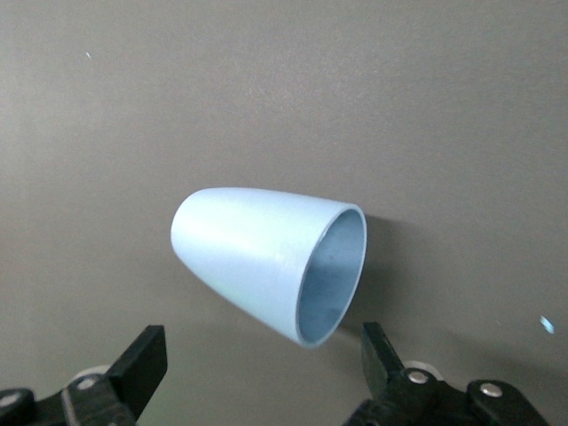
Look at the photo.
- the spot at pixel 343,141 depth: 21.3 cm
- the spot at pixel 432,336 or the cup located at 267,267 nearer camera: the cup located at 267,267
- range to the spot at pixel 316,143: 22.2 cm
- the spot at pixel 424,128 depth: 19.0 cm
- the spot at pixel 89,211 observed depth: 34.7 cm
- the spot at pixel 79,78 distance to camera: 33.8 cm
